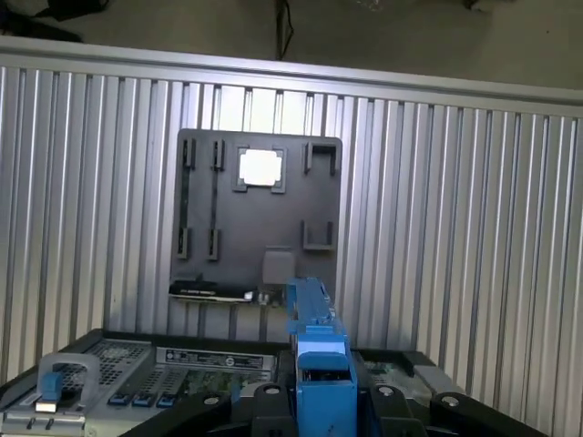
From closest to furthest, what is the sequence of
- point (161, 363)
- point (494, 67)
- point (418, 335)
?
1. point (161, 363)
2. point (418, 335)
3. point (494, 67)

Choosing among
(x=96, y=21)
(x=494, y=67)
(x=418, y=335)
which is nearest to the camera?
(x=418, y=335)

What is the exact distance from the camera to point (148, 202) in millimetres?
453

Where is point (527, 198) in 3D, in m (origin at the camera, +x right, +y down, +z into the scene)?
(0.320, -0.033, 0.479)

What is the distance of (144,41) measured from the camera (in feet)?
4.175

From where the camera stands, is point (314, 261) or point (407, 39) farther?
point (407, 39)

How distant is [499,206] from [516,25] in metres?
1.312

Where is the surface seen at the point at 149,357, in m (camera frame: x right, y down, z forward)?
(-0.164, 0.157, 0.414)

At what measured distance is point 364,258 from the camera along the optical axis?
46.5cm

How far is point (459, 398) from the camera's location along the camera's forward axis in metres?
0.094

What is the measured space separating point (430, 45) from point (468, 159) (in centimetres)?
109.1

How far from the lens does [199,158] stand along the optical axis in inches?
17.50

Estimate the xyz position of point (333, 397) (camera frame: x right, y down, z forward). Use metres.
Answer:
(0.012, 0.050, 0.101)

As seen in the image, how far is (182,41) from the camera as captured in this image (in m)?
1.284

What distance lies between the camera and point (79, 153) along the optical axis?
1.456 ft

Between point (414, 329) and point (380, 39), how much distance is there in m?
1.202

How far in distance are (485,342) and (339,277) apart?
0.712 ft

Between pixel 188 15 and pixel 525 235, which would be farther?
pixel 188 15

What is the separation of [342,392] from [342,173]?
38.1 cm

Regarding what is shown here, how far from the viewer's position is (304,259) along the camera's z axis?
452 mm

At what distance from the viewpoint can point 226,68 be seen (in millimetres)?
456

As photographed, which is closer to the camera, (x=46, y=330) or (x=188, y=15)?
(x=46, y=330)

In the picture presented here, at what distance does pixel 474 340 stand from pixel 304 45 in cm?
117.9
